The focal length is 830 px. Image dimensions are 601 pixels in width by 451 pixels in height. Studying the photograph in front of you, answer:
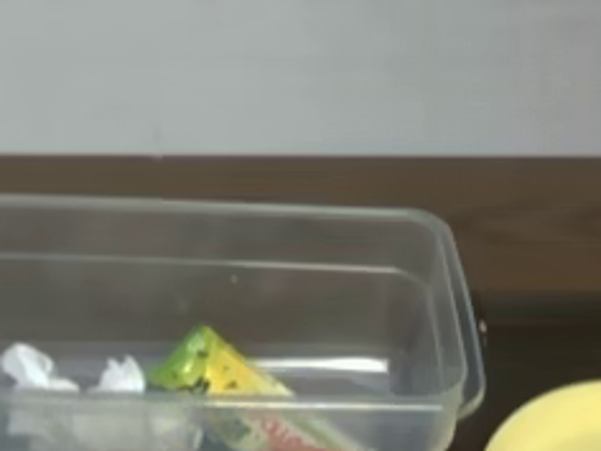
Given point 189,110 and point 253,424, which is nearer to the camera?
point 253,424

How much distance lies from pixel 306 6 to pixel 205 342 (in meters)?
0.292

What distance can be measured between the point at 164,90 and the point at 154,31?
4.7 cm

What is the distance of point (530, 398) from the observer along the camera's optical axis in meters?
0.444

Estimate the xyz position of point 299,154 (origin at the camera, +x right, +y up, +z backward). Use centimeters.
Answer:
(-0.1, 5.8, -66.8)

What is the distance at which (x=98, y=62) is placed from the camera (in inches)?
24.56

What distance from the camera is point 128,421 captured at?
312mm

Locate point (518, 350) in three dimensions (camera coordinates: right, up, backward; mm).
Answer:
(125, -71, -476)

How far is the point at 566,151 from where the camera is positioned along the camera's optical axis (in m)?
0.679

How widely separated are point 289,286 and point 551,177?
0.312 m

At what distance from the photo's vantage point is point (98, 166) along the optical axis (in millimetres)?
646

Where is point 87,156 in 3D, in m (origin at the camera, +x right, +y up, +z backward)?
(-0.168, 0.055, -0.661)

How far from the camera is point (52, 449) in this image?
0.322m

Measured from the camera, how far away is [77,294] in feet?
1.434

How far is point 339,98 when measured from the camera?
2.123 feet

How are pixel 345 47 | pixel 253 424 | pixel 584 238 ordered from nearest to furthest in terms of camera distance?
pixel 253 424, pixel 584 238, pixel 345 47

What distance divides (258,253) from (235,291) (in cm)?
2.8

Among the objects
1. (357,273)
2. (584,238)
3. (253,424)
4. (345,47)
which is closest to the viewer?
(253,424)

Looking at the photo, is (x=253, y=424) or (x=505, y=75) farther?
(x=505, y=75)

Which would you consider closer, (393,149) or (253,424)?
(253,424)

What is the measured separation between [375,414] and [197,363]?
0.138 metres

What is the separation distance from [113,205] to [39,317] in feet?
0.273

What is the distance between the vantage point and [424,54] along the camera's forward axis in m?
0.632
